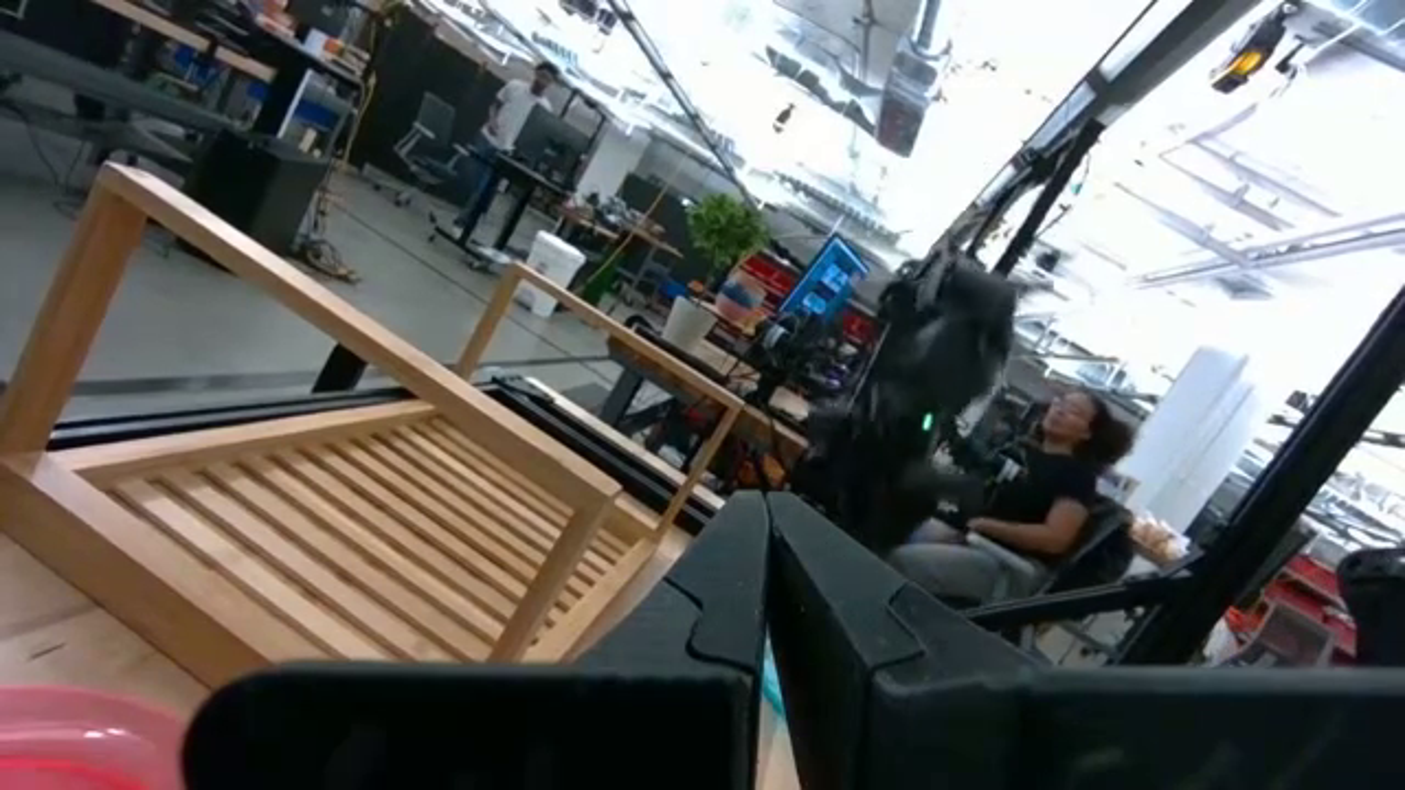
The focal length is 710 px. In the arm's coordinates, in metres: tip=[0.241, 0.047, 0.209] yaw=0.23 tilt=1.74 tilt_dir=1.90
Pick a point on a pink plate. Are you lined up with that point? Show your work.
Pink plate: pixel (84, 742)
Where the gripper would land if it went straight down: below the picture
Gap right in the picture ≈ -0.139 m
Gap up in the picture ≈ 0.119 m
Picture right, in the arm's axes = (cos(yaw), sin(yaw)) = (cos(0.23), sin(0.23)) = (0.974, 0.228)
Picture up, in the arm's axes = (-sin(yaw), cos(yaw)) = (-0.228, 0.974)
Move = gap right · picture right + gap up · picture up = -0.139 · (0.974, 0.228) + 0.119 · (-0.228, 0.974) = (-0.163, 0.084) m
Target = tip + move = (0.241, 0.047) + (-0.163, 0.084) = (0.078, 0.131) m
Length of the move = √((-0.163)² + 0.084²) = 0.183 m
Lined up (within 0.02 m)? 0.183 ≥ 0.02, so no
